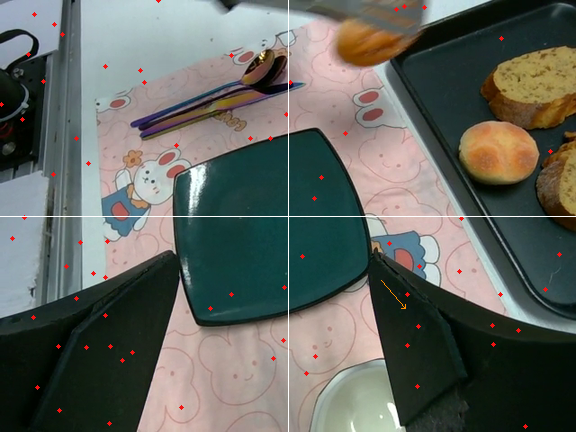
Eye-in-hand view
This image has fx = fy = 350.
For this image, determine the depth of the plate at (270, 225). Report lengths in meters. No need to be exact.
0.35 metres
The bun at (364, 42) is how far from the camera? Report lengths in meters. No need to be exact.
0.28 metres
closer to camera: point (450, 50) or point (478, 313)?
point (478, 313)
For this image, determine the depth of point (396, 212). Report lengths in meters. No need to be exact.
0.34 metres
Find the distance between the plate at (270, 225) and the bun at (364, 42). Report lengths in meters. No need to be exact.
0.18 metres
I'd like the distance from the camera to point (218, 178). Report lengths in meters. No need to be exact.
0.38 metres
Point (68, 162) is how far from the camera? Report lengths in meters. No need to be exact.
0.47 metres
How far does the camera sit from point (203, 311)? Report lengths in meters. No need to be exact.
0.32 metres
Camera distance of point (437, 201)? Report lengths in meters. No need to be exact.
0.34 metres
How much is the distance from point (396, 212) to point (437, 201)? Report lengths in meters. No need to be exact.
0.04 metres
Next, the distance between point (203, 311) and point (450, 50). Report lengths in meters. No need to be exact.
0.40 metres
